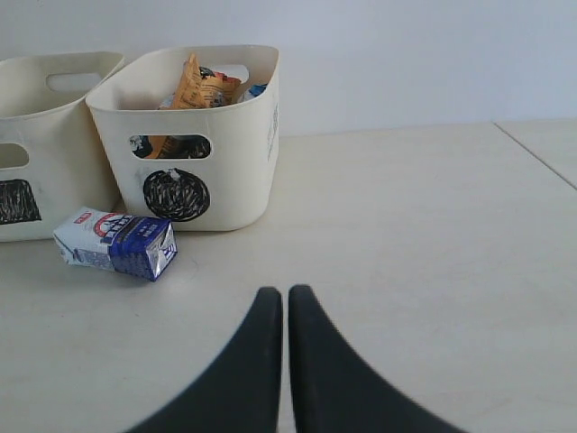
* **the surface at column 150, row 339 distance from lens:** 0.362 m
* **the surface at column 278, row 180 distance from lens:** 0.580 m
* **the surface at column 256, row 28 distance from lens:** 0.610 m
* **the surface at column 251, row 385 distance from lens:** 0.071 m
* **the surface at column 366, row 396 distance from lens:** 0.069 m
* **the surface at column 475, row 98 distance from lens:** 0.686 m
